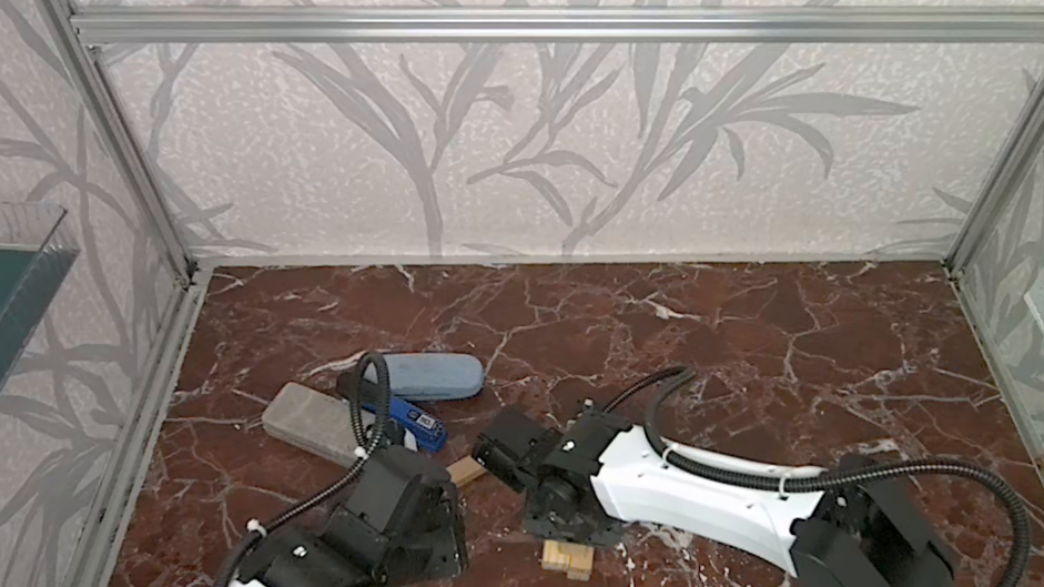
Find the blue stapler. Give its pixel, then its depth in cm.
(363, 392), 103.9 cm
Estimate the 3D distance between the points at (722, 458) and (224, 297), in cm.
86.9
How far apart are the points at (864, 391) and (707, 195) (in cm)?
35.5
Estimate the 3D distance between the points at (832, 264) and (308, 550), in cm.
95.2
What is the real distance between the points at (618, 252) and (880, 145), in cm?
40.1
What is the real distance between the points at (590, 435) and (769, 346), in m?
0.551
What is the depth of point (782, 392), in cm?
109.3
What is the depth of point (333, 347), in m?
1.144
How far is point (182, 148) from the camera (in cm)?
112.3
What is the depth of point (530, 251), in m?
1.278
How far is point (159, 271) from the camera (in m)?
1.240
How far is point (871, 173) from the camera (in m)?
1.170
